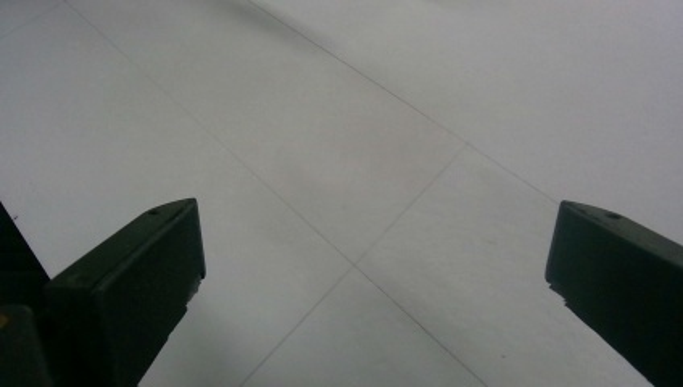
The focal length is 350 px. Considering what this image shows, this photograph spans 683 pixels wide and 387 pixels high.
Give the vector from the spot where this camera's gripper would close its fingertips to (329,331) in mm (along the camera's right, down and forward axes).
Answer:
(-14, 56, 46)

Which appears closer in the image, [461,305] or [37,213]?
[461,305]

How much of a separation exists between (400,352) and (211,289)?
0.306 ft

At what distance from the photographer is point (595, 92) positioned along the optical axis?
20.5 centimetres

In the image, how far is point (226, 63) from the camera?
0.761 ft

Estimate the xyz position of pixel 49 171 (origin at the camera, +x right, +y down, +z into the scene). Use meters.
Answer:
(-0.171, -0.012, 0.203)

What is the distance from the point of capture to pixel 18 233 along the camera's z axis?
0.189 meters

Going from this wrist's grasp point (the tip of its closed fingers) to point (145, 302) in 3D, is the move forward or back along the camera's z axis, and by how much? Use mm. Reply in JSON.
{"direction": "back", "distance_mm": 44}

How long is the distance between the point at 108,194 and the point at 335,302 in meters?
0.141

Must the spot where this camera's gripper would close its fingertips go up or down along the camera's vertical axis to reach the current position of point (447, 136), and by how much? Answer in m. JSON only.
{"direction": "up", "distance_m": 0.039}

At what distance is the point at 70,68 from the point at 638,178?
354 millimetres

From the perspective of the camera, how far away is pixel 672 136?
0.189 metres

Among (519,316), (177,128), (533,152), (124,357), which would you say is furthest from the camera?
(177,128)

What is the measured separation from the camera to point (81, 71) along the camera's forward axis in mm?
236

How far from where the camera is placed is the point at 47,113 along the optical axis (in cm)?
22.2

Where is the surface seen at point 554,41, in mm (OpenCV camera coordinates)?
(138, -98, 223)

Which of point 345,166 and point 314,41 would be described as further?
point 314,41

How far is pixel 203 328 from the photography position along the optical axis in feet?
0.533

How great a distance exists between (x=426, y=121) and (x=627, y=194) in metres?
0.109

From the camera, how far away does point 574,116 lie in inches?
7.82

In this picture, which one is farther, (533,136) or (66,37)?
(66,37)

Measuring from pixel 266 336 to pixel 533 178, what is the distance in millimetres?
156

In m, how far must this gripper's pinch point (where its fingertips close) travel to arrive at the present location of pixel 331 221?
0.070

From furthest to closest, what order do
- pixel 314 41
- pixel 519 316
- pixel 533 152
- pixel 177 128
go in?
1. pixel 314 41
2. pixel 177 128
3. pixel 533 152
4. pixel 519 316

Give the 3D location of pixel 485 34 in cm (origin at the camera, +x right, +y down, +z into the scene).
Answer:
(9.5, -10.4, 22.9)

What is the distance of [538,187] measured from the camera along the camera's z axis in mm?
182

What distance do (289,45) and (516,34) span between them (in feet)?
0.493
